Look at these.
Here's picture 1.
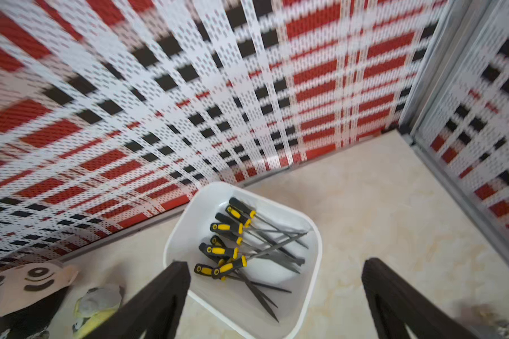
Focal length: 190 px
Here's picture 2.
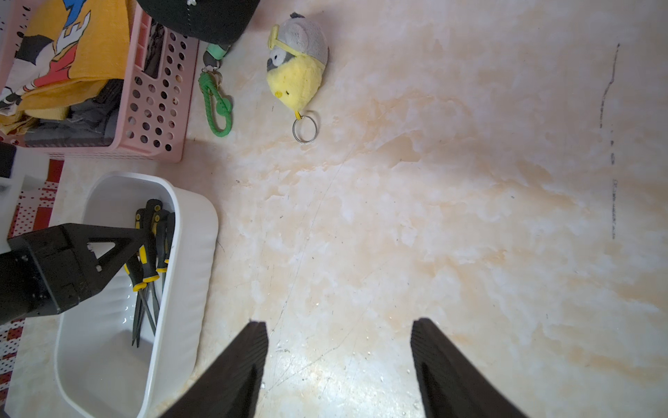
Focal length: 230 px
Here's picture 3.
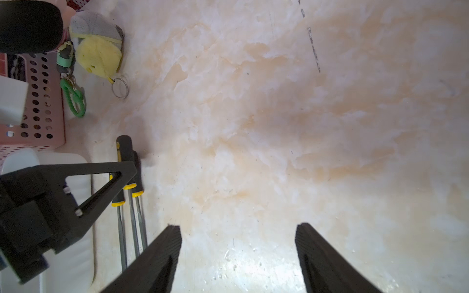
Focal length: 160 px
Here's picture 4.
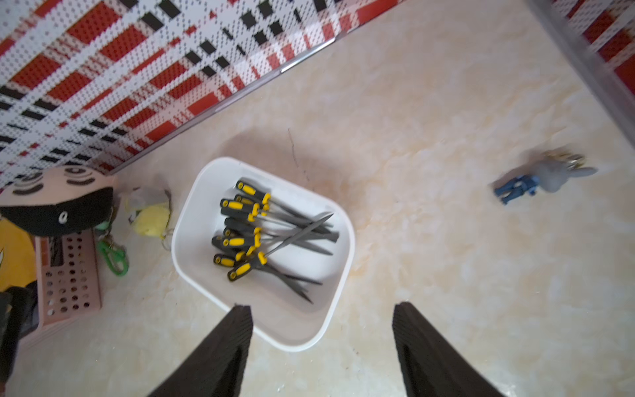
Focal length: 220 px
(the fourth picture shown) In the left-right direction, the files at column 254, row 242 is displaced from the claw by 9.9 cm to the left.
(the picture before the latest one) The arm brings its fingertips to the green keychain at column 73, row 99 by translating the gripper 30.8 cm to the left, 2.2 cm up and 24.7 cm forward.
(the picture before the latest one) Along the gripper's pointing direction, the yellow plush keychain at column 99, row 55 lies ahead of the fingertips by 19.7 cm.
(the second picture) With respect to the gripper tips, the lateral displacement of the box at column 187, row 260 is 15.7 cm to the left.
